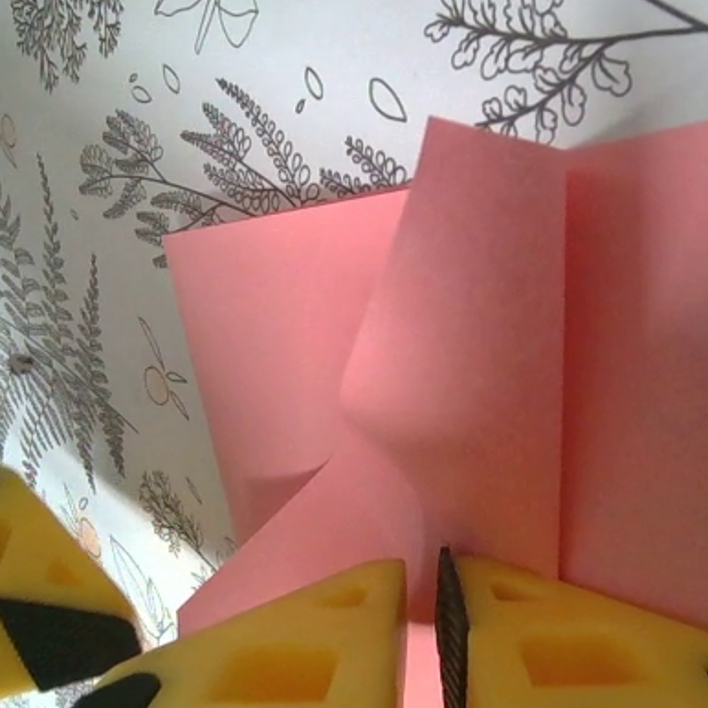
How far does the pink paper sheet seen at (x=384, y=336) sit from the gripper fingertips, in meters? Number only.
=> 0.035
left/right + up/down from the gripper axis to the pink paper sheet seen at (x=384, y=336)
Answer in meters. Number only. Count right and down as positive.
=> -0.006, -0.033
